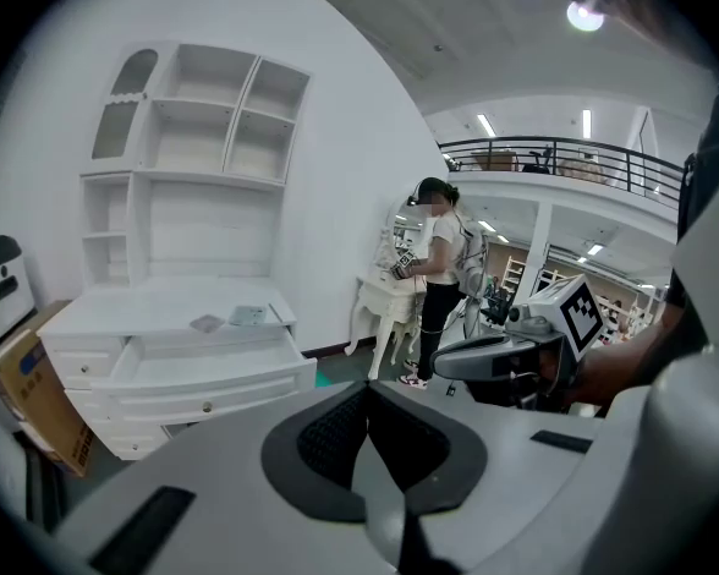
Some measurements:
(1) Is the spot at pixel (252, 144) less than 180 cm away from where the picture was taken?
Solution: Yes.
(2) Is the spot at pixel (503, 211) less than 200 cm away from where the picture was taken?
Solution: No.
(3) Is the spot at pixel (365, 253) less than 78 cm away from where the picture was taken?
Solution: No.
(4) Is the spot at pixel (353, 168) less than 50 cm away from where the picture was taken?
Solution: No.
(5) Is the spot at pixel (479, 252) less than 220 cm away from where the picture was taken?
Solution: Yes.
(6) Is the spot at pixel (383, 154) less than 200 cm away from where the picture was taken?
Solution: Yes.
